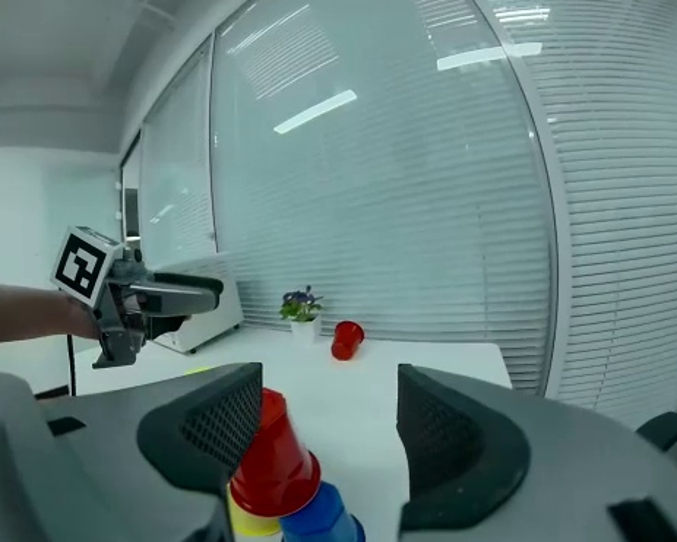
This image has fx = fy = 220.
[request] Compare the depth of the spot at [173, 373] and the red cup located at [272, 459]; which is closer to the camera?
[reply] the red cup located at [272, 459]
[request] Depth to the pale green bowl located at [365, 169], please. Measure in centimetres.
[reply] not found
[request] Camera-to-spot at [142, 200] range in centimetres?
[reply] approx. 127.3 centimeters
